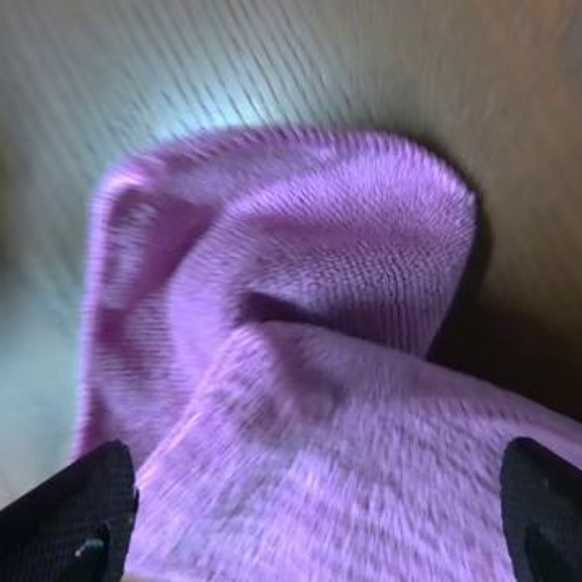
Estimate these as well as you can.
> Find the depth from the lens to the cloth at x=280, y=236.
around 0.151 m
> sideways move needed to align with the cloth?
left: 0.009 m
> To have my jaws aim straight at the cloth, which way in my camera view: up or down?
up
